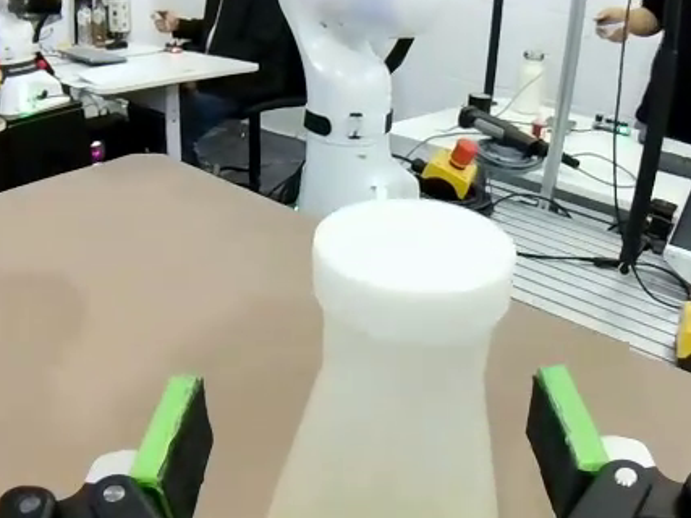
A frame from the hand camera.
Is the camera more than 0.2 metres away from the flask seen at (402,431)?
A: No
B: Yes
A
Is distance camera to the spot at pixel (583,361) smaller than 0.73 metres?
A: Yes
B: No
A
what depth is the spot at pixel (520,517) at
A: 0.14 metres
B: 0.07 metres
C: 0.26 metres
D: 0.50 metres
C
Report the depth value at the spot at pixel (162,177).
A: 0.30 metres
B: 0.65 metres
B
